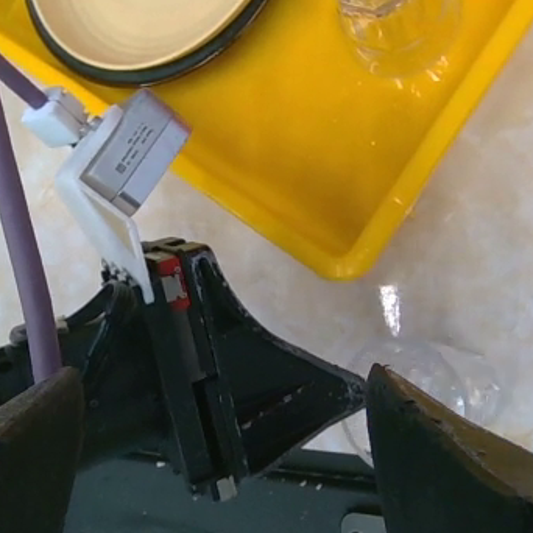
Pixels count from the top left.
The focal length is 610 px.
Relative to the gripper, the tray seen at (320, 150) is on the right.
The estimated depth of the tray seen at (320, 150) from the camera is 36.8 cm.
